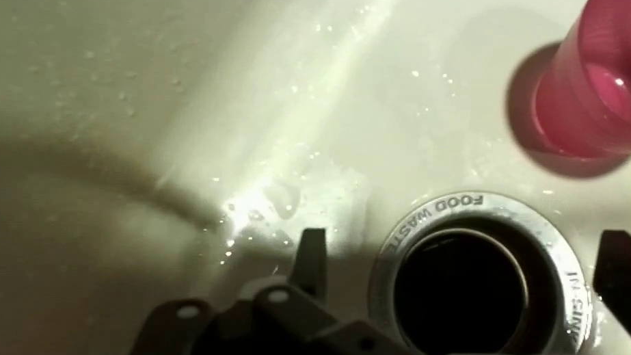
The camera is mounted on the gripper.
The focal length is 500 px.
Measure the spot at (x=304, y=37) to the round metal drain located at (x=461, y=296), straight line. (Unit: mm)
161
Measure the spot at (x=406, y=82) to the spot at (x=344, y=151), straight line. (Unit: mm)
51
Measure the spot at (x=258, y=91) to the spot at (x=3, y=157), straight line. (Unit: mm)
133
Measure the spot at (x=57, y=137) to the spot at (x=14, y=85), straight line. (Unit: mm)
37
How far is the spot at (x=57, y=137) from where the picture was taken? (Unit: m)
0.274
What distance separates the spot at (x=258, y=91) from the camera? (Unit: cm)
27.4
